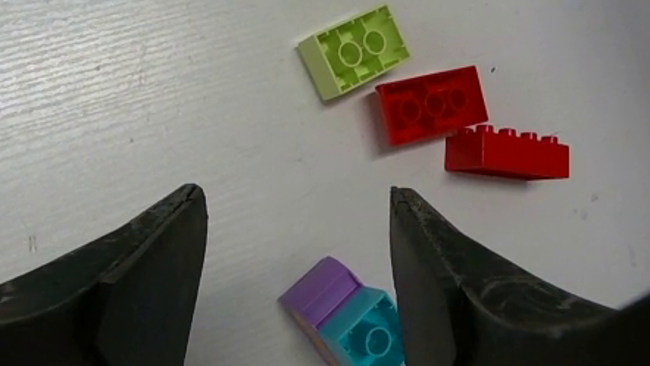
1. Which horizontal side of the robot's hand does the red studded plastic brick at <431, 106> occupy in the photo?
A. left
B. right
B.
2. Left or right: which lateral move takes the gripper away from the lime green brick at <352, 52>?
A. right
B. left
B.
